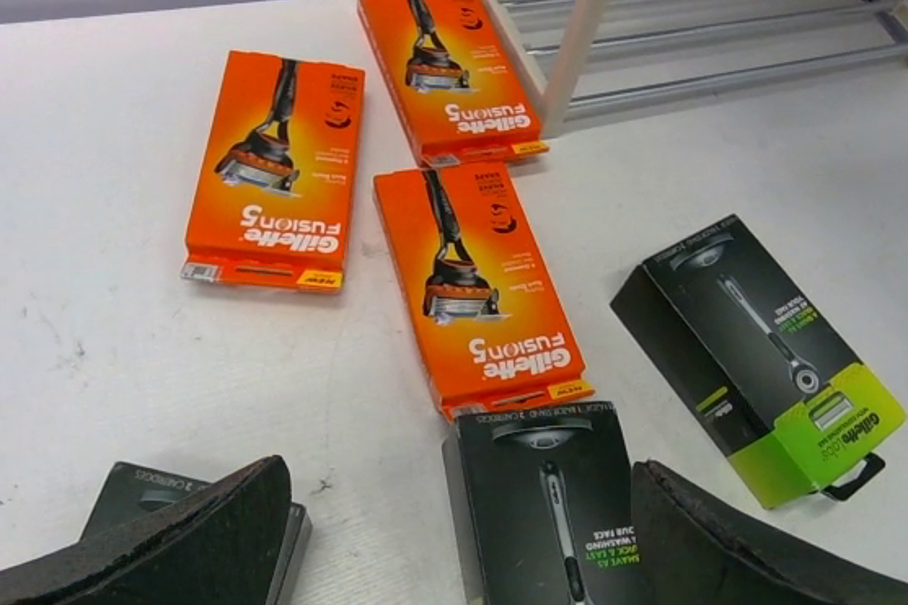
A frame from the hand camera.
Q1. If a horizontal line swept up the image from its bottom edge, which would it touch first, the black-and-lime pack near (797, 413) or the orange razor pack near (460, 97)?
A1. The black-and-lime pack

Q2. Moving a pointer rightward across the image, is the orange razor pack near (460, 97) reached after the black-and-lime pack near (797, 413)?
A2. No

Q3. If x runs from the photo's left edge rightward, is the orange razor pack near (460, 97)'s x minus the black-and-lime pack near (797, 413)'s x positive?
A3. No

